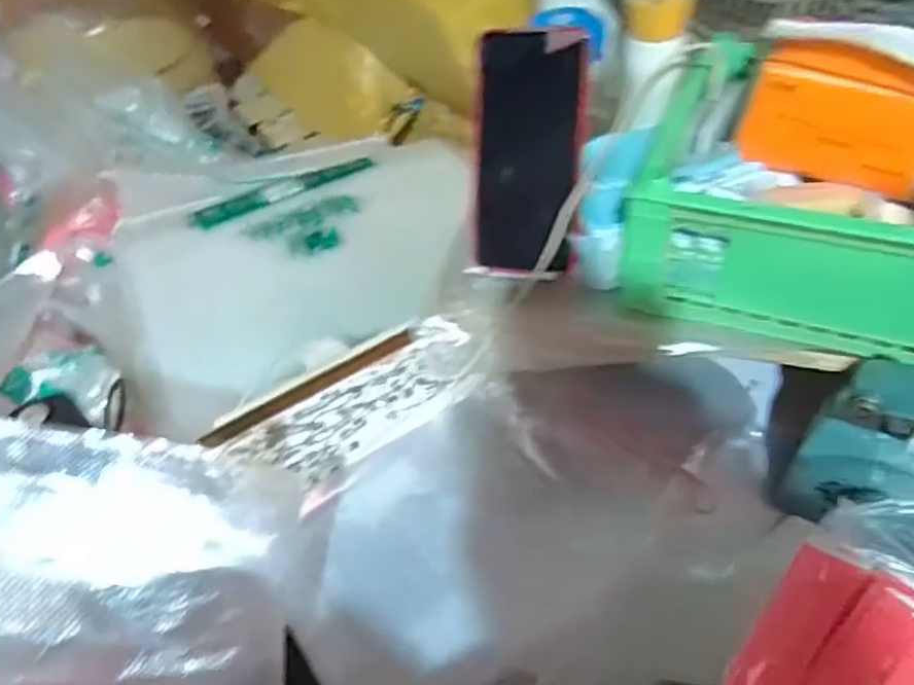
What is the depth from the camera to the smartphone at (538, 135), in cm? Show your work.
Opposite edges: (534, 30), (527, 272)
Real size across the line of sight: about 16.6 cm
Size in pixels = sqrt((534 - 527)^2 + (272 - 30)^2) = 242 px
Focal length: about 730 px
Distance = focal length * real size / size in pixels = 730 * 16.6 / 242 = 50.1 cm
